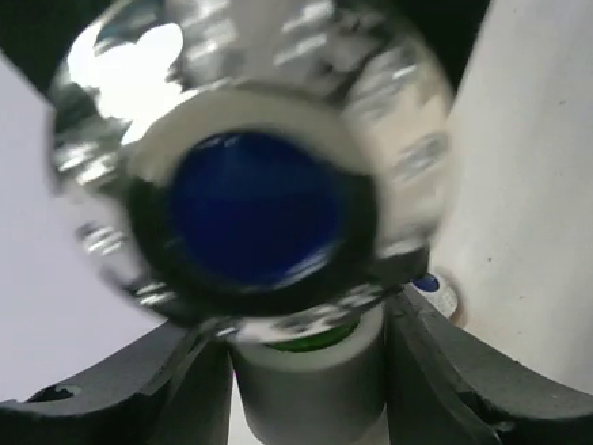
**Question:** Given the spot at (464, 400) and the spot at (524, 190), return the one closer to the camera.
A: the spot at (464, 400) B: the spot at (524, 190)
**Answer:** A

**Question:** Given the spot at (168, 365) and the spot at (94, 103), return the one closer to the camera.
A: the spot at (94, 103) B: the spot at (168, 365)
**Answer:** A

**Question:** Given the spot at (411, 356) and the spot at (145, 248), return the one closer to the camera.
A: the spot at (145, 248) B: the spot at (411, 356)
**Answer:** A

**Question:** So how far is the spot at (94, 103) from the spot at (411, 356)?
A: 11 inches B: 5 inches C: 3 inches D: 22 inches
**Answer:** C

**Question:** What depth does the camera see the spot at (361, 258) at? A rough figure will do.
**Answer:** 3 inches.

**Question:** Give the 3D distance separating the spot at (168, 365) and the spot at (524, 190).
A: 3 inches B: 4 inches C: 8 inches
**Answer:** C

